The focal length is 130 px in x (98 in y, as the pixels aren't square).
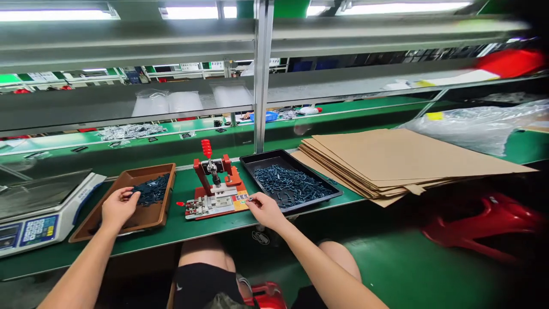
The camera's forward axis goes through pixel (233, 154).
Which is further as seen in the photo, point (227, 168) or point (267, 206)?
point (227, 168)

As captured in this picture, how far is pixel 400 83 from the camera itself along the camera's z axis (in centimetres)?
65.9

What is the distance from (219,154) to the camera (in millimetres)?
1332

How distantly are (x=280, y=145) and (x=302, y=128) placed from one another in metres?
0.900

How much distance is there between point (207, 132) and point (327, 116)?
1.343m

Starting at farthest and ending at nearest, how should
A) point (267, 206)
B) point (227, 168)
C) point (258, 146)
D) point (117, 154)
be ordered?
point (117, 154), point (258, 146), point (227, 168), point (267, 206)

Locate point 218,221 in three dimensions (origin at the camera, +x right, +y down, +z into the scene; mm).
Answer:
(-51, 297, 448)

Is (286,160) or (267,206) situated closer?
(267,206)

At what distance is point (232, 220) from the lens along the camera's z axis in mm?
448

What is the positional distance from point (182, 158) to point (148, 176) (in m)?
0.592

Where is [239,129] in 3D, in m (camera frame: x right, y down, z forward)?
(0.052, -0.325, 1.293)

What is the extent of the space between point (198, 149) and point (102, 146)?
2.558ft

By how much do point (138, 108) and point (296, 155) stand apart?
826 millimetres

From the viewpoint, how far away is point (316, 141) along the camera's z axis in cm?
75.1

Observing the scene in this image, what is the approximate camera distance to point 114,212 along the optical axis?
0.350m

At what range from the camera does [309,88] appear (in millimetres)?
666

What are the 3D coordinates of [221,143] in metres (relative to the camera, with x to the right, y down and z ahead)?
(-0.119, -0.138, 1.255)

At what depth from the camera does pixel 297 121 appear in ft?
5.912

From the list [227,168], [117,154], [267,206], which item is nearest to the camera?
[267,206]

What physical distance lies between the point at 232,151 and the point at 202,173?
994 mm

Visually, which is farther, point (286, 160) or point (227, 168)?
point (286, 160)

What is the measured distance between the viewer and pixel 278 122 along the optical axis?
172.6 centimetres

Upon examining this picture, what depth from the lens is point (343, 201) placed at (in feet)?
1.638
